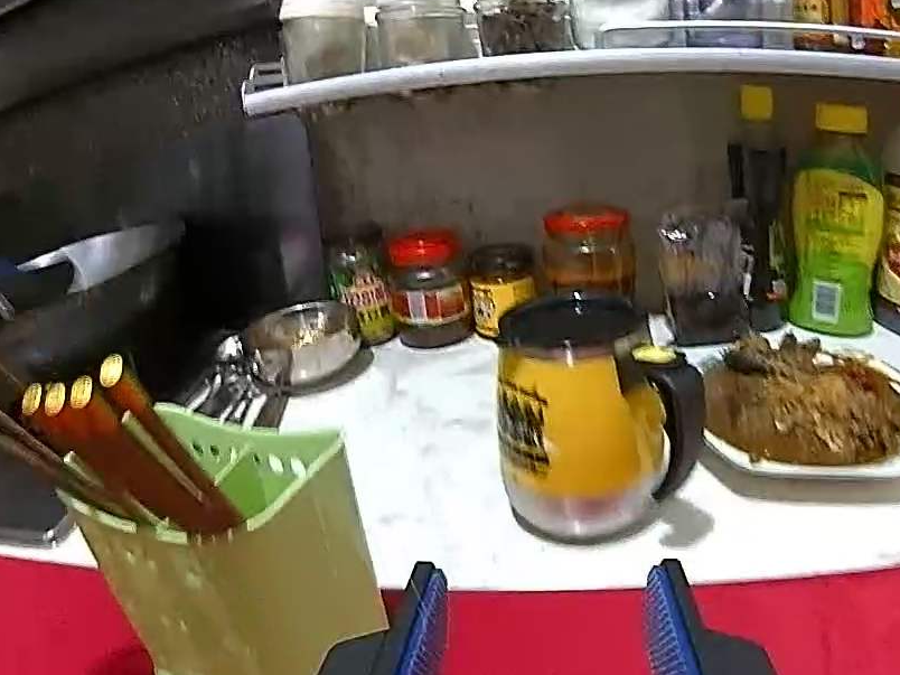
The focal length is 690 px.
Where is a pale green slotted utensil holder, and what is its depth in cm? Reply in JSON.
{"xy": [238, 619], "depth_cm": 25.6}
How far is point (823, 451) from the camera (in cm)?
45.1
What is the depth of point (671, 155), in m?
0.678
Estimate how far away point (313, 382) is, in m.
0.658
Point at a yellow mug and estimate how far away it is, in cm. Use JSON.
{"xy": [599, 412], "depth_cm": 37.8}
